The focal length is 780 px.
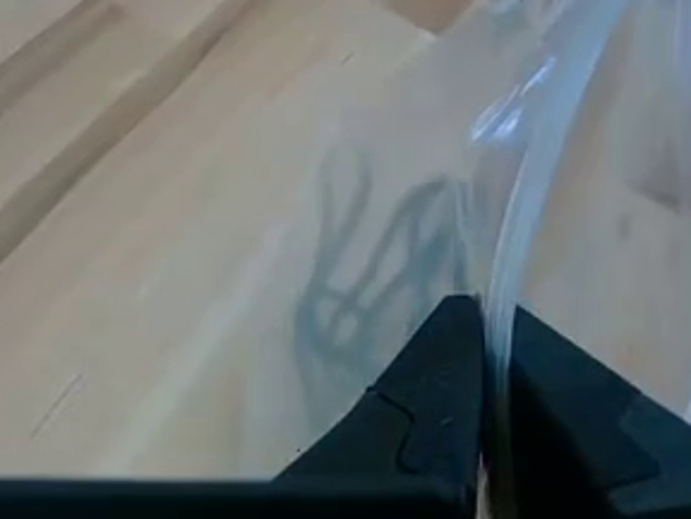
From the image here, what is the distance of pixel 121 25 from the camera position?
0.312m

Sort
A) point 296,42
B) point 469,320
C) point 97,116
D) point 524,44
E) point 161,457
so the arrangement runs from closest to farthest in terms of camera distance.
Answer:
point 469,320 → point 161,457 → point 97,116 → point 296,42 → point 524,44

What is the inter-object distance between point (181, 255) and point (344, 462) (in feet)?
0.694

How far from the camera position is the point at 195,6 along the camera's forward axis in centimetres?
32.5

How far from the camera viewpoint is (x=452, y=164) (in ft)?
1.003

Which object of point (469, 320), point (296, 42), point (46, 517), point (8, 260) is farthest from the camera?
point (296, 42)

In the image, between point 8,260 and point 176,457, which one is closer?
point 176,457

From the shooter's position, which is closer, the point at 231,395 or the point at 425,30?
the point at 231,395

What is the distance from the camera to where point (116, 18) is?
314 mm

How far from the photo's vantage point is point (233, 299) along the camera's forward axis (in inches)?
10.29

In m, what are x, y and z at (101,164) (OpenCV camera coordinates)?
(-0.086, -0.034, 0.278)

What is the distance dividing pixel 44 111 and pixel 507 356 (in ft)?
0.809

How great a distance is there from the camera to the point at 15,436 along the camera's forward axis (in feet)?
0.750

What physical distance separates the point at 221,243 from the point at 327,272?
0.123 feet

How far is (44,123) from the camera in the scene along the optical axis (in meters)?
0.283

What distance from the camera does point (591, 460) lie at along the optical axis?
62mm

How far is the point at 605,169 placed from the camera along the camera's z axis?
0.312 metres

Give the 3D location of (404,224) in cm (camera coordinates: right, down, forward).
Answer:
(2.2, -1.3, 28.7)

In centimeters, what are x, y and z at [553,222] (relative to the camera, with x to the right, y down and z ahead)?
(8.0, -1.5, 29.7)

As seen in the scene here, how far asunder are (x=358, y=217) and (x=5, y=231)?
4.69 inches

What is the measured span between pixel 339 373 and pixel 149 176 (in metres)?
0.098

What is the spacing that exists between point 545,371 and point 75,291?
20.4 centimetres
